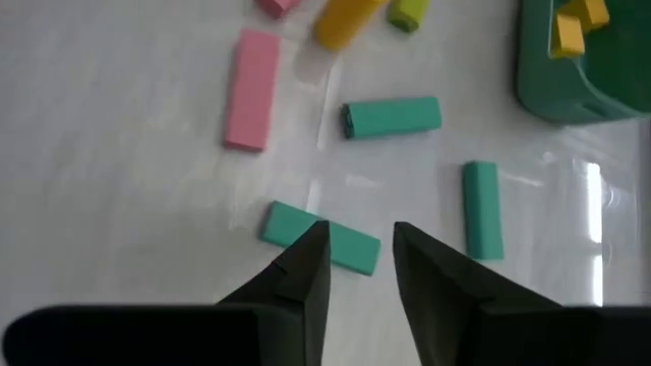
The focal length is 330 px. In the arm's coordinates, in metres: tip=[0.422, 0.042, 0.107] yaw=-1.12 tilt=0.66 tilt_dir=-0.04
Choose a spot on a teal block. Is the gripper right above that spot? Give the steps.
Teal block: at (484, 247)
Going straight down, the gripper lands at: (285, 247)
Gap right in the image ≈ 0.148 m
Gap up in the image ≈ 0.000 m
Image right, in the arm's axes = (cos(yaw), sin(yaw)) = (cos(-1.12), sin(-1.12)) = (0.436, -0.900)
Image up, in the arm's axes = (-sin(yaw), cos(yaw)) = (0.900, 0.436)
Move = gap right × image right + gap up × image up = 0.148 × (0.436, -0.900) + 0.000 × (0.900, 0.436) = (0.065, -0.133) m
Goal = tip + move = (0.422, 0.042) + (0.065, -0.133) = (0.487, -0.091) m
Length of the move = √(0.065² + (-0.133)²) = 0.148 m
Lined up (within 0.02 m)? 0.148 ≥ 0.02, so no
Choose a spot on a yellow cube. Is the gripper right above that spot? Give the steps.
Yellow cube: at (568, 45)
Going straight down, the gripper lands at: (285, 247)
Gap right in the image ≈ 0.236 m
Gap up in the image ≈ 0.173 m
Image right, in the arm's axes = (cos(yaw), sin(yaw)) = (cos(-1.12), sin(-1.12)) = (0.436, -0.900)
Image up, in the arm's axes = (-sin(yaw), cos(yaw)) = (0.900, 0.436)
Move = gap right × image right + gap up × image up = 0.236 × (0.436, -0.900) + 0.173 × (0.900, 0.436) = (0.259, -0.137) m
Goal = tip + move = (0.422, 0.042) + (0.259, -0.137) = (0.681, -0.095) m
Length of the move = √(0.259² + (-0.137)²) = 0.293 m
Lined up (within 0.02 m)? 0.293 ≥ 0.02, so no
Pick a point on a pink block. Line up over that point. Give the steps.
Pink block: at (258, 47)
Going straight down, the gripper lands at: (285, 247)
Gap right in the image ≈ -0.025 m
Gap up in the image ≈ 0.120 m
Image right, in the arm's axes = (cos(yaw), sin(yaw)) = (cos(-1.12), sin(-1.12)) = (0.436, -0.900)
Image up, in the arm's axes = (-sin(yaw), cos(yaw)) = (0.900, 0.436)
Move = gap right × image right + gap up × image up = -0.025 × (0.436, -0.900) + 0.120 × (0.900, 0.436) = (0.097, 0.075) m
Goal = tip + move = (0.422, 0.042) + (0.097, 0.075) = (0.519, 0.117) m
Length of the move = √(0.097² + 0.075²) = 0.123 m
Lined up already (within 0.02 m)? 0.123 ≥ 0.02, so no
